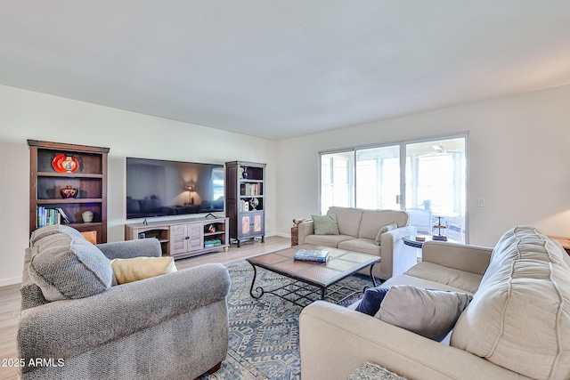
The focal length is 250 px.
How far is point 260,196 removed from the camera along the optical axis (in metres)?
5.53

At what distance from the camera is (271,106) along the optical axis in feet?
12.2

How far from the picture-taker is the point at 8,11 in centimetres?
175

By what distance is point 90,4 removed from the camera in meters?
1.69

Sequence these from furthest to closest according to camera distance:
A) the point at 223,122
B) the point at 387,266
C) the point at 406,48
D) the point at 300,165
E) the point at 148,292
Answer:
the point at 300,165
the point at 223,122
the point at 387,266
the point at 406,48
the point at 148,292

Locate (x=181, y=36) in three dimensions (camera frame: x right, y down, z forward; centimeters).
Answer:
(-85, -126, 205)

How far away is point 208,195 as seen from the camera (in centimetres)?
480

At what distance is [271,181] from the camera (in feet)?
20.4

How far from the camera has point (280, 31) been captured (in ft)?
6.48

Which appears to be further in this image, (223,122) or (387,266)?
(223,122)

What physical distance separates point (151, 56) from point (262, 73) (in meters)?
1.06

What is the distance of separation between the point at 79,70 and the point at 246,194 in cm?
325

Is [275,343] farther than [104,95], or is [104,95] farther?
[104,95]

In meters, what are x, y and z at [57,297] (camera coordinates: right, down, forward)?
(-1.01, 0.48, 1.11)

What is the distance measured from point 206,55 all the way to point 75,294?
2.12 metres

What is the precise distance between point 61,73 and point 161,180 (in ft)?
6.14

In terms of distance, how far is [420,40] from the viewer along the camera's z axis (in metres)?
2.09

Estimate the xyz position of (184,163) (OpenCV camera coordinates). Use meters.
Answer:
(-1.79, -0.48, 4.45)

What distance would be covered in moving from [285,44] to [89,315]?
88.9 inches

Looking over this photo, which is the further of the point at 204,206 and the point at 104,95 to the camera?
the point at 204,206

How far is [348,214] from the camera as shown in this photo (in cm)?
416

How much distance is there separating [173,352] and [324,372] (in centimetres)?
85

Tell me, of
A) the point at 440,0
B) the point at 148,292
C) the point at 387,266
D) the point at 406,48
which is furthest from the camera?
the point at 387,266
